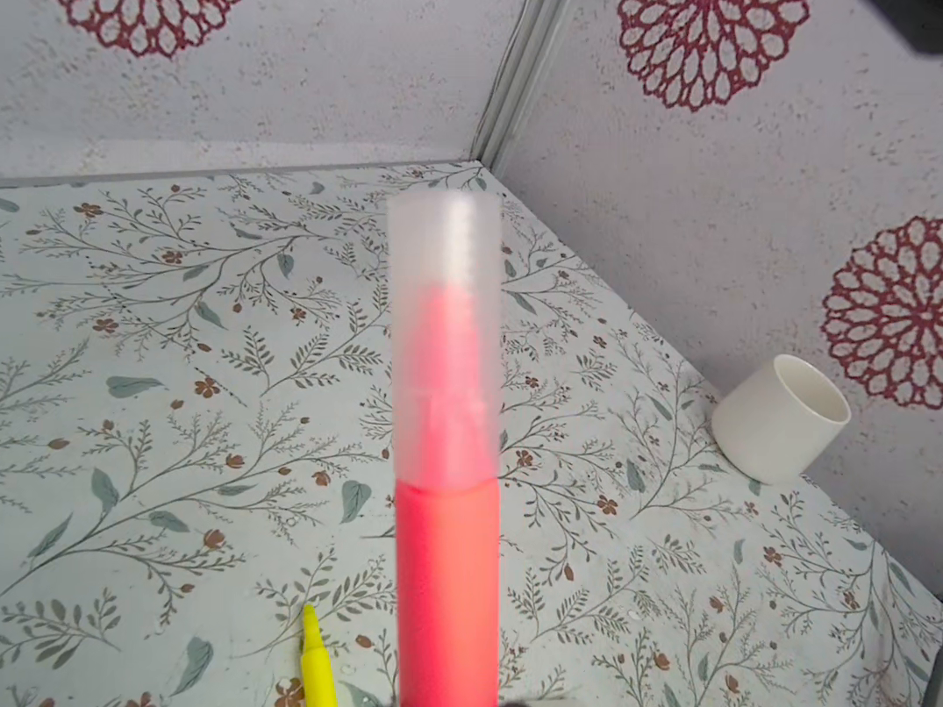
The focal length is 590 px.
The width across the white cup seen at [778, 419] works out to 11.8cm.
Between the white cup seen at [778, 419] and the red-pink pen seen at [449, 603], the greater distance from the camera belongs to the white cup.
